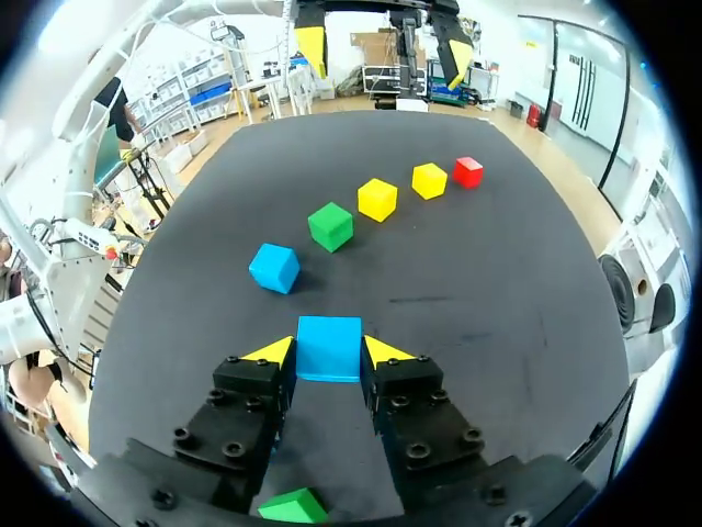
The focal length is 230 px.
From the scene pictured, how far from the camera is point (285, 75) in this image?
1.623 meters

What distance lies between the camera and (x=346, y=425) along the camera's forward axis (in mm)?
128

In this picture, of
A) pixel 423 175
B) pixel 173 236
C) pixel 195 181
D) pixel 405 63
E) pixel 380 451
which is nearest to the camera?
pixel 380 451

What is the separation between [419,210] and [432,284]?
9.8cm

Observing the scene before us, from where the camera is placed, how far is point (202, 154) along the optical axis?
2437mm

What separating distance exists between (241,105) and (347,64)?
6.339ft

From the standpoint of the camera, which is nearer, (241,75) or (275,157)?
(275,157)

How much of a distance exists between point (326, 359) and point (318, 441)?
86 millimetres

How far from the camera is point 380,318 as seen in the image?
6.99 inches

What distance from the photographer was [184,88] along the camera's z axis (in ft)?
9.239

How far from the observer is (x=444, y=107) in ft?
9.067

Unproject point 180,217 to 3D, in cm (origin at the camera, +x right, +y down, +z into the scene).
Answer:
(-24.0, -5.7, 29.9)

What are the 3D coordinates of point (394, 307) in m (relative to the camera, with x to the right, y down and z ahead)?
(0.048, 0.043, 0.182)

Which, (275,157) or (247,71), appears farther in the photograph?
(247,71)

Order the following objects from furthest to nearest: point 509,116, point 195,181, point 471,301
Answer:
point 509,116
point 195,181
point 471,301

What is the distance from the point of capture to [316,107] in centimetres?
298.7

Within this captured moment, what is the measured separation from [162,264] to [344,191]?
0.846 ft

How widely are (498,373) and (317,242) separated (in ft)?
0.685

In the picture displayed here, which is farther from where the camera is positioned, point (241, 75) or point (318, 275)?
point (241, 75)

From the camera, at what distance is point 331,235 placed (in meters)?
0.209

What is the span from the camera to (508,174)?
0.287 metres

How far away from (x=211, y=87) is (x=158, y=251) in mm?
4656

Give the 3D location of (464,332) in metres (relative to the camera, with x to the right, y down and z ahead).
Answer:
(0.104, 0.062, 0.159)
